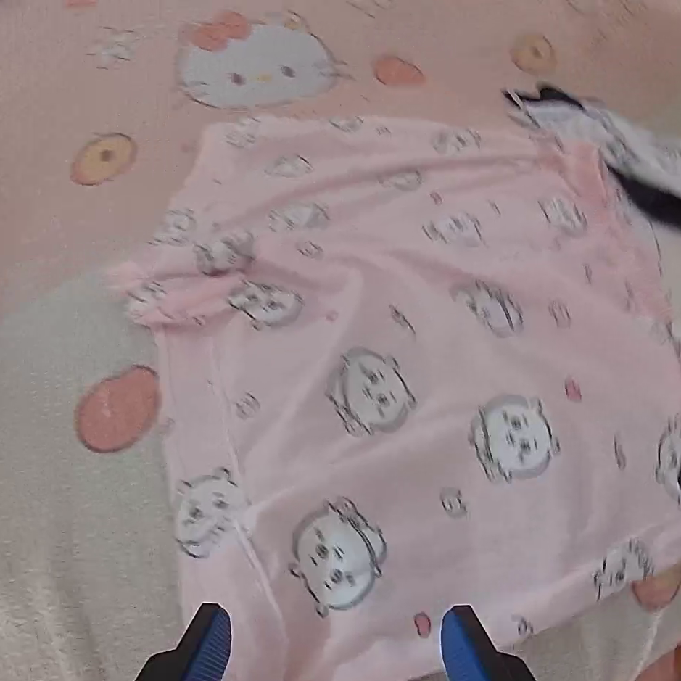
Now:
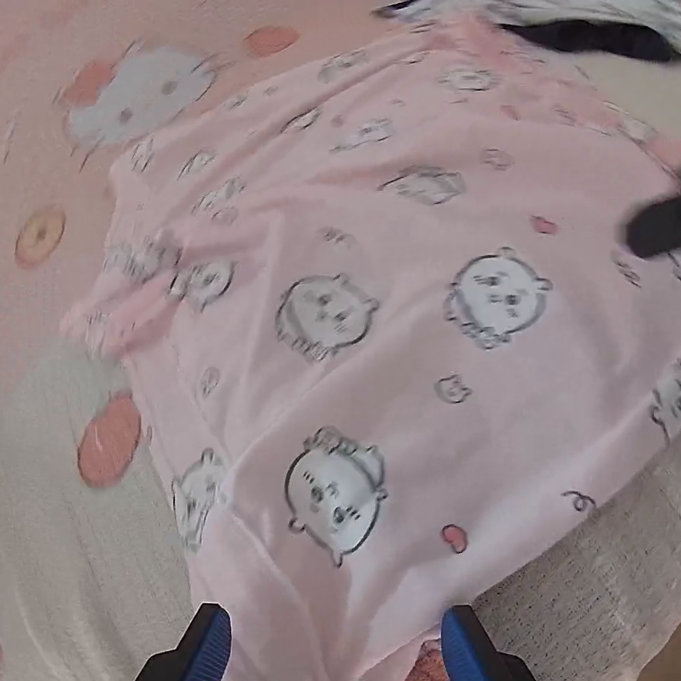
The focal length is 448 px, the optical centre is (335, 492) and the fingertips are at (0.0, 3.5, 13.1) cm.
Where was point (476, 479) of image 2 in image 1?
[451, 584]
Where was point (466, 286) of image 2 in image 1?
[494, 418]
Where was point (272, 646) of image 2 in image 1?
[254, 665]
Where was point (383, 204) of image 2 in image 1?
[450, 310]
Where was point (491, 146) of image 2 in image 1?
[559, 299]
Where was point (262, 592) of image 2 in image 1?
[257, 619]
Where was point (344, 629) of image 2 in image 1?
[313, 668]
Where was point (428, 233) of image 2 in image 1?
[478, 355]
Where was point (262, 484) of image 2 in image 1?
[279, 527]
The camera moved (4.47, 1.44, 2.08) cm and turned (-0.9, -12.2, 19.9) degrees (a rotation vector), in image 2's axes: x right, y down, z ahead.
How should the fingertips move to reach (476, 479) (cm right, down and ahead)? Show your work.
Match in image 1: (451, 584)
Lens distortion: small
Corrected for the turn = (451, 584) rotated by (0.9, 12.2, -19.9) degrees = (585, 518)
Parallax in x = 585 - 476 = 109 px
Pixels from centre = 585 - 335 = 250 px
Depth = (focal length * move right - pixels from centre * move ahead) / parallax = (448 * 4.47 - 250 * 2.08) / 109 = (2002.56 - 520) / 109 = 1482.56 / 109 = 13.6 cm
Right of the camera = (x - centre x) * depth / focal length = (476 - 335) * 13.6 / 448 = 4.3 cm
Down from the camera = (y - centre y) * depth / focal length = (479 - 492) * 13.6 / 448 = -0.4 cm
Offset = (right, down, depth) - fingertips = (4.3, -0.4, 13.6) - (0.0, 3.5, 13.1) = (4.3, -3.9, 0.5) cm
Between the fingers? no
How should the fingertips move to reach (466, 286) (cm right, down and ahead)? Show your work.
Match in image 1: (494, 418)
Lens distortion: noticeable, but triangulation still works here
Corrected for the turn = (494, 418) rotated by (0.9, 12.2, -19.9) degrees = (569, 331)
Parallax in x = 569 - 466 = 103 px
Pixels from centre = 569 - 335 = 234 px
Depth = (focal length * move right - pixels from centre * move ahead) / parallax = (448 * 4.47 - 234 * 2.08) / 103 = (2002.56 - 486.72) / 103 = 1515.84 / 103 = 14.7 cm
Right of the camera ~ 4.8 cm
Down from the camera ~ -7.6 cm
Offset = (right, down, depth) - fingertips = (4.8, -7.6, 14.7) - (0.0, 3.5, 13.1) = (4.8, -11.1, 1.6) cm
Between the fingers? no
